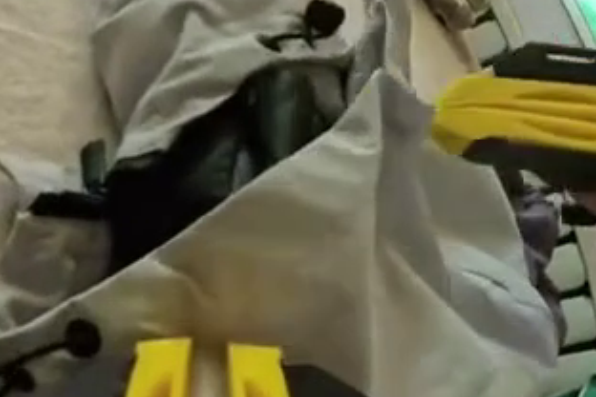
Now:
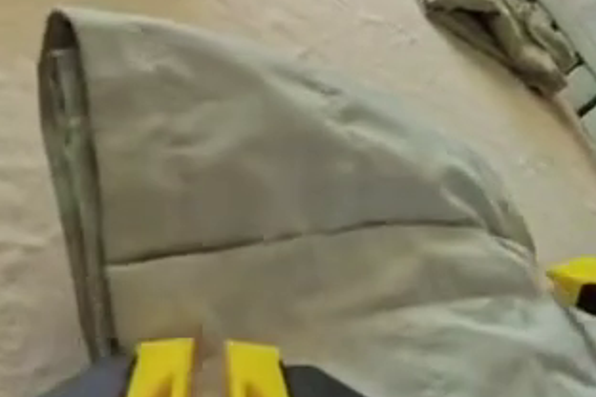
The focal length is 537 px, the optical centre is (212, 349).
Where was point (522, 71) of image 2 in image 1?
out of view
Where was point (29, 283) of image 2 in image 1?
out of view
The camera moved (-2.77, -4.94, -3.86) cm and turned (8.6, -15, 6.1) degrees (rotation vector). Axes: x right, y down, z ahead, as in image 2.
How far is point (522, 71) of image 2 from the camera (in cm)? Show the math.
In image 1: out of view, so can't triangulate
Estimated depth ≈ 75.5 cm
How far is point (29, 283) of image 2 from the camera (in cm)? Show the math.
In image 1: out of view, so can't triangulate
Estimated depth ≈ 24.2 cm
